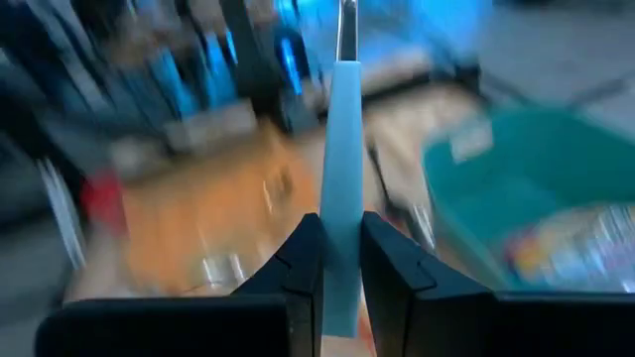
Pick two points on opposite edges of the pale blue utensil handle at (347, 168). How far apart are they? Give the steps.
True size: about 1.2 cm
Endpoints: (324, 168), (362, 169)
Size in the image = sqrt((362 - 324)^2 + (169 - 168)^2) = 38 px
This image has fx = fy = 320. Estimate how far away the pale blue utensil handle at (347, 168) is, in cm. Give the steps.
Distance = focal length * true size / size in the image = 320 * 1.2 / 38 = 10.1 cm
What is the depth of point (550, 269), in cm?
26.6
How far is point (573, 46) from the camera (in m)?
2.287
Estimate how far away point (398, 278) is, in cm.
6.9
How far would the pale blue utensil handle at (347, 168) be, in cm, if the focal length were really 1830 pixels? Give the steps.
Distance = focal length * true size / size in the image = 1830 * 1.2 / 38 = 57.8 cm
